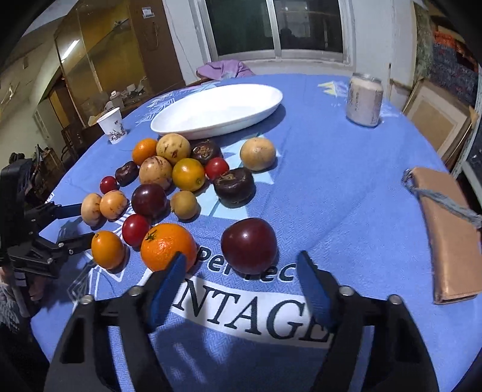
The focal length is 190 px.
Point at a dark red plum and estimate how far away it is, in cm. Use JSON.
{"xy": [248, 244], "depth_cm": 11.6}
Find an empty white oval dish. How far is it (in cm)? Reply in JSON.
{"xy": [217, 109], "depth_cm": 36.1}
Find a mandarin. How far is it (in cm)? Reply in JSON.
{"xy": [167, 247], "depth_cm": 12.3}
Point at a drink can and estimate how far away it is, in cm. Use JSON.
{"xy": [364, 99], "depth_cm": 21.6}
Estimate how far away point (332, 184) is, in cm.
17.9
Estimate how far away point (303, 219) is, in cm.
15.8
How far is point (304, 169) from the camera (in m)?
0.20
